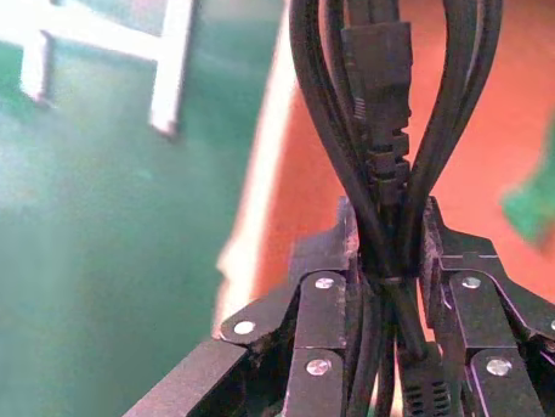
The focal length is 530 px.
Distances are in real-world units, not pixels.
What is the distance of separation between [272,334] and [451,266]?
45mm

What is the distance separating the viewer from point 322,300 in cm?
11.2

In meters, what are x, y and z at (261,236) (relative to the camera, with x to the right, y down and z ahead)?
(-0.009, 0.017, 0.334)

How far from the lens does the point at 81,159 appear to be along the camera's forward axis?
61.0cm

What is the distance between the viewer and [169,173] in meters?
0.51

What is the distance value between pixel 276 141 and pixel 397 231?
0.20 metres

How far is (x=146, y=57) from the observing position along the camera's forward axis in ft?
1.71

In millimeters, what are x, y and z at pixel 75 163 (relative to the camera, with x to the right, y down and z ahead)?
(-217, -49, 617)

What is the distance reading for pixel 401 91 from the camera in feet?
0.41

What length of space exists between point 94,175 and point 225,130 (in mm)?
204

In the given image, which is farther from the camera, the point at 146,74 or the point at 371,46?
the point at 146,74

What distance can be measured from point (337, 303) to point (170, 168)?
41.9 centimetres

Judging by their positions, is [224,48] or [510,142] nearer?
[510,142]

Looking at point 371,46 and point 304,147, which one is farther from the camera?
point 304,147

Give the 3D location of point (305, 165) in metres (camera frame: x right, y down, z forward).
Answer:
(0.019, -0.027, 0.344)

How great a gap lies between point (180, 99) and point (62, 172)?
0.21 metres

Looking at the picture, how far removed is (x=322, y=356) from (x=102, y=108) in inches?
20.85

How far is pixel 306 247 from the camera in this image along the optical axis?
0.446 feet

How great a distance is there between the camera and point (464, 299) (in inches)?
4.25

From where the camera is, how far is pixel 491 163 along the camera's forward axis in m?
0.29

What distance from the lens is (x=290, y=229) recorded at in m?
0.34

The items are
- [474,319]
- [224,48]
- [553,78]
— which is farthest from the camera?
[224,48]

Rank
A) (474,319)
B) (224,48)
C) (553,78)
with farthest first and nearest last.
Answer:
(224,48) → (553,78) → (474,319)
